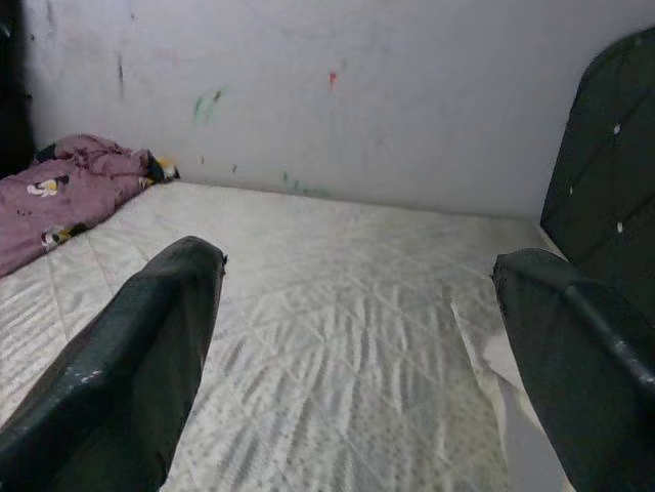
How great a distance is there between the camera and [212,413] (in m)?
0.596

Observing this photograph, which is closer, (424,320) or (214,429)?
(214,429)

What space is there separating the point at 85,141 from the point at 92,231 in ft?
1.789

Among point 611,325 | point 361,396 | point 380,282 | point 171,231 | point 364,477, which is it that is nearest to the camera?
point 611,325

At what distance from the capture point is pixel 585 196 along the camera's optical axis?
103.3cm

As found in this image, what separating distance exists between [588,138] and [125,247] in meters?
1.195

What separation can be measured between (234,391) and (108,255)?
1.820 feet

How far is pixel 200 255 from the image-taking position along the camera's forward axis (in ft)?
0.283

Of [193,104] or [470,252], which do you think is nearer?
[470,252]

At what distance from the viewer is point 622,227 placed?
0.869m

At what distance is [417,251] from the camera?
110.2 cm

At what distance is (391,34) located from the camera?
120.6 centimetres

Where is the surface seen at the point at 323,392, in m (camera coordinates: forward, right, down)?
(0.647, -0.008, 0.234)

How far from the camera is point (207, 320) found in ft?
0.293

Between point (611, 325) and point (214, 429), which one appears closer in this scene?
point (611, 325)

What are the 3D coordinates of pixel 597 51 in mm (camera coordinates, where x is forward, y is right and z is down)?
(1117, 717, -507)

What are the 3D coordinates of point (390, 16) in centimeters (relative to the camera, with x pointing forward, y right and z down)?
(118.9, 17.6, -64.1)

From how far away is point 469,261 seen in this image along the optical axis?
1.063 meters

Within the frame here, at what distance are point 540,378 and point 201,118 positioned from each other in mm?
1487

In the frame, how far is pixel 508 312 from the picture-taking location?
9.8 cm

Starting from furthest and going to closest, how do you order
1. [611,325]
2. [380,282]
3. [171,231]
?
[171,231], [380,282], [611,325]

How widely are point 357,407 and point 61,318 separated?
1.864ft

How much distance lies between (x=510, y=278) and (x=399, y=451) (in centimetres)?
54.3
